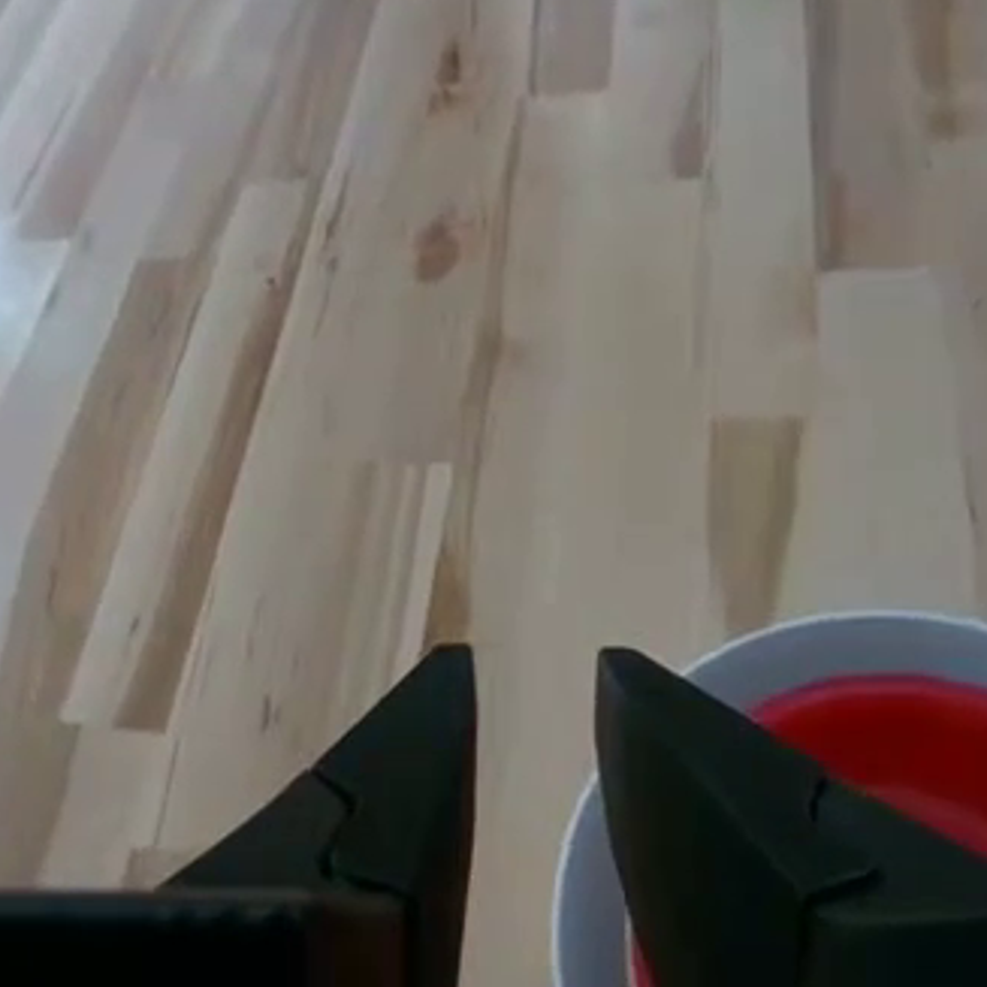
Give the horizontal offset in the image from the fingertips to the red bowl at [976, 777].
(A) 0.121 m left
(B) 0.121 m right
B
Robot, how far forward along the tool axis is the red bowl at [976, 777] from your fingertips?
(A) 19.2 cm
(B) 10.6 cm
B
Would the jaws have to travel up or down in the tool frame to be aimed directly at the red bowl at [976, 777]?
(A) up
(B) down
B
